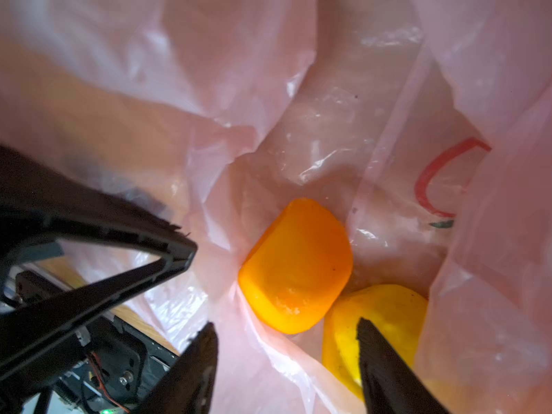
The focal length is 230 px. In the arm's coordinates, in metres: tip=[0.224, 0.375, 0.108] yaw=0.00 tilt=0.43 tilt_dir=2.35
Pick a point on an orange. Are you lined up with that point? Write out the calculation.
Orange: pixel (295, 270)
Spot straight below the gripper: (300, 301)
Gap right in the image ≈ -0.004 m
Gap up in the image ≈ 0.013 m
Image right, in the arm's axes = (cos(yaw), sin(yaw)) = (cos(0.00), sin(0.00)) = (1.000, 0.000)
Image up, in the arm's axes = (-sin(yaw), cos(yaw)) = (0.000, 1.000)
Move = gap right * image right + gap up * image up = -0.004 * (1.000, 0.000) + 0.013 * (0.000, 1.000) = (-0.004, 0.013) m
Target = tip + move = (0.224, 0.375) + (-0.004, 0.013) = (0.220, 0.388) m
Length of the move = sqrt((-0.004)^2 + 0.013^2) = 0.014 m
Lined up (within 0.02 m)? 0.014 < 0.02, so yes
